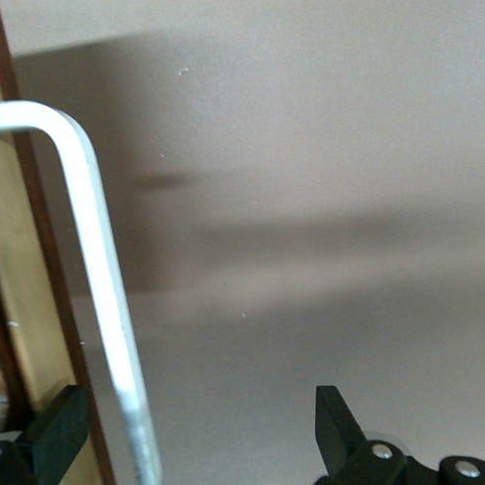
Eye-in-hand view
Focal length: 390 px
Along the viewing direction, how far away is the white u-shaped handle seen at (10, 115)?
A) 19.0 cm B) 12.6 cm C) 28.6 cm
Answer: B
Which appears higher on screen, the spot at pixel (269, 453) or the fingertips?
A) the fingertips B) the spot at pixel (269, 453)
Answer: A
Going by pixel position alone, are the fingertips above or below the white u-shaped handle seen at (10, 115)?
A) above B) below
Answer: B
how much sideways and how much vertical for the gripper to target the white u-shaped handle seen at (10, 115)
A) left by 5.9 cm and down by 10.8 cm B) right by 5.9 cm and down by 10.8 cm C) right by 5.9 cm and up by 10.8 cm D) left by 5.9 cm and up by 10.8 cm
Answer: D
